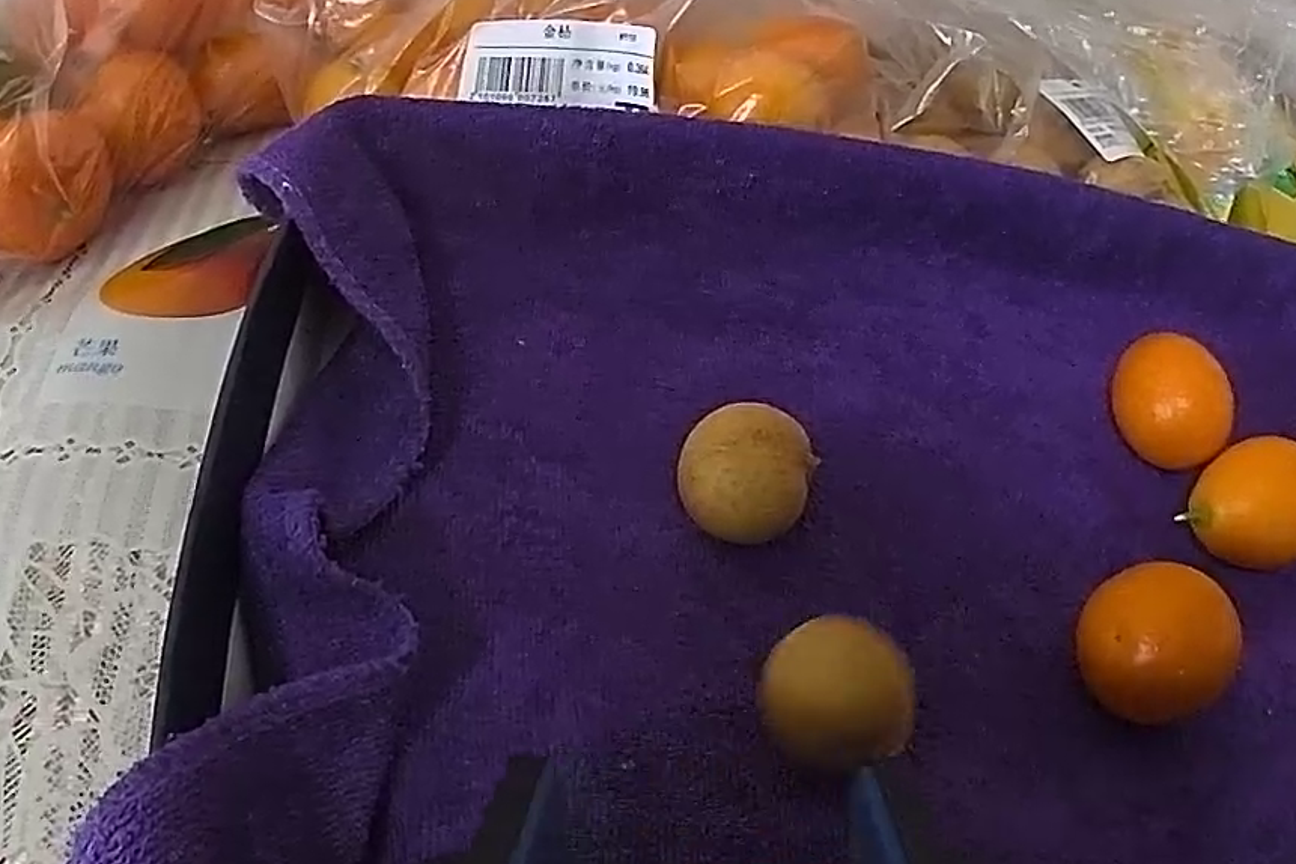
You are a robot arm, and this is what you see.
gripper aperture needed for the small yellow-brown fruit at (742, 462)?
roughly 0.9 inches
